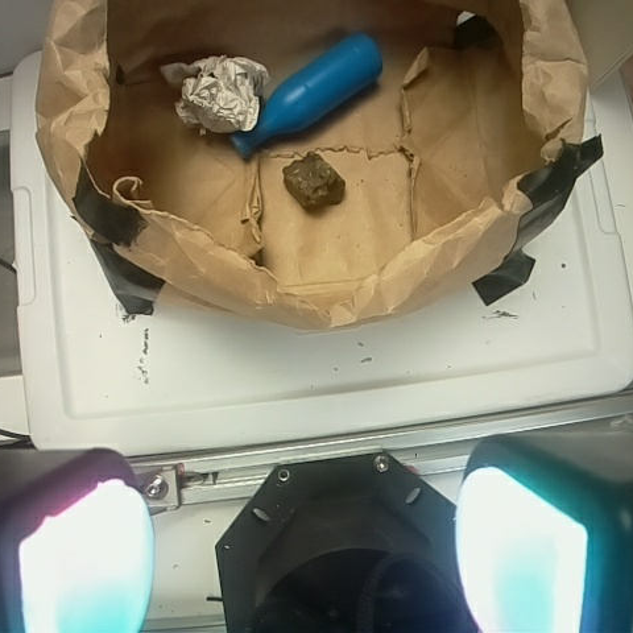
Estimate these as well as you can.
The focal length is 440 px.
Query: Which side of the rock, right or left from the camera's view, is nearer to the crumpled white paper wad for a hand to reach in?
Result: left
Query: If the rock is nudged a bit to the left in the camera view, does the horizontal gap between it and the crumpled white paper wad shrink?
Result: yes
